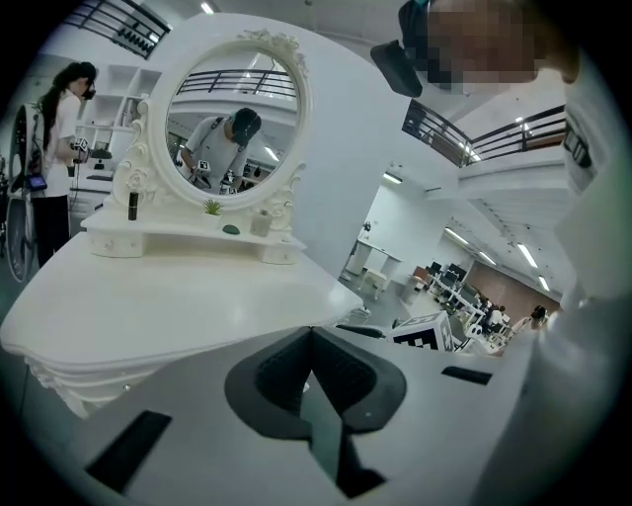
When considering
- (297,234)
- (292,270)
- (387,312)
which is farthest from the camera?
(387,312)

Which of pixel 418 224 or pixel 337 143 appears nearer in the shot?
pixel 337 143

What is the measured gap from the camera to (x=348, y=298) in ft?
1.729

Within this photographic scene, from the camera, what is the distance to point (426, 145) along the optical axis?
1.891 m

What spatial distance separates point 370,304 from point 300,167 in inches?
99.74

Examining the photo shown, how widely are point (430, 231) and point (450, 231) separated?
4.326ft

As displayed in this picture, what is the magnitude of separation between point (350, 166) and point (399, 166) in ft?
8.846

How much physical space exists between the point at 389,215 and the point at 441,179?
1.434m

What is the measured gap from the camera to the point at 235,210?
0.485m

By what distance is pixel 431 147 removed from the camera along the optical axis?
188.8 centimetres

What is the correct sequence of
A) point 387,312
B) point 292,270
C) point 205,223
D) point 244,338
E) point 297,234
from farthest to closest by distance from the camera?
point 387,312 → point 297,234 → point 292,270 → point 205,223 → point 244,338

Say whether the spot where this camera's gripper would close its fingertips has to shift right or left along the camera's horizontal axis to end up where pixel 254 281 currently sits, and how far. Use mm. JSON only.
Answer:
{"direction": "left", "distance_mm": 185}

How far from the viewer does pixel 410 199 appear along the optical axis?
10.383ft

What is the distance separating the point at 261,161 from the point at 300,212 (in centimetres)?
30.8

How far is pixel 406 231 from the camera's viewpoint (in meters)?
3.350

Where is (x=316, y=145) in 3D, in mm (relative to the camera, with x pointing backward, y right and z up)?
(-616, 13, 506)

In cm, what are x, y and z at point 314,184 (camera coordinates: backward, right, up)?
(-69.9, 0.4, 33.8)

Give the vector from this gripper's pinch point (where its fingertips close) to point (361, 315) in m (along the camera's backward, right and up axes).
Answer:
(-1.854, 0.677, -0.848)

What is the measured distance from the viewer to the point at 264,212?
50.8cm

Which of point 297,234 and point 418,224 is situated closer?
point 297,234

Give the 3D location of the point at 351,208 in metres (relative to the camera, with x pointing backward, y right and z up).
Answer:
(-0.839, 0.219, 0.261)

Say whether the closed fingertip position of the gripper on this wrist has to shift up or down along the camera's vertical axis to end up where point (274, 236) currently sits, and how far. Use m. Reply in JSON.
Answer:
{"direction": "up", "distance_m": 0.115}

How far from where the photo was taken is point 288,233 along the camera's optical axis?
2.226 feet

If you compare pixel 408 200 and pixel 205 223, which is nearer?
pixel 205 223

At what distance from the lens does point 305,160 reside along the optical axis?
0.559m

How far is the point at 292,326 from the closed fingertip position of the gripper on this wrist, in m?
0.242

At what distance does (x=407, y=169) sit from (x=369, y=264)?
2207 millimetres
